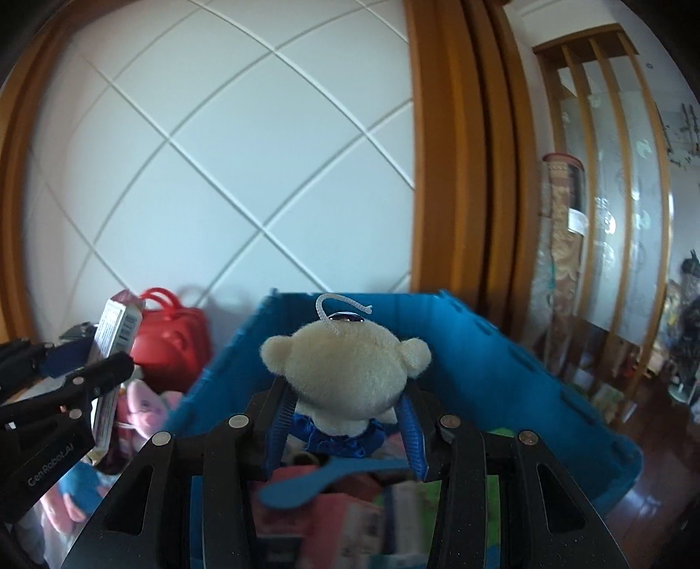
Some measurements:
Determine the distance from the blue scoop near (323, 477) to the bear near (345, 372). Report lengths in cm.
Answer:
27.2
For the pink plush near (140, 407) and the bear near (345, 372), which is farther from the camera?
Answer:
pink plush
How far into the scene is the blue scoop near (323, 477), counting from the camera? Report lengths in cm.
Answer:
28.2
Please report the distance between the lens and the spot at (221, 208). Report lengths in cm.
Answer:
66.6
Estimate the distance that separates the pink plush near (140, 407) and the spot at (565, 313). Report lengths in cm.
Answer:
141.6
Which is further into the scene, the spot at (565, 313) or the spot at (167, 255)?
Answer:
spot at (565, 313)
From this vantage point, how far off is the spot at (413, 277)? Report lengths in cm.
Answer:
77.6
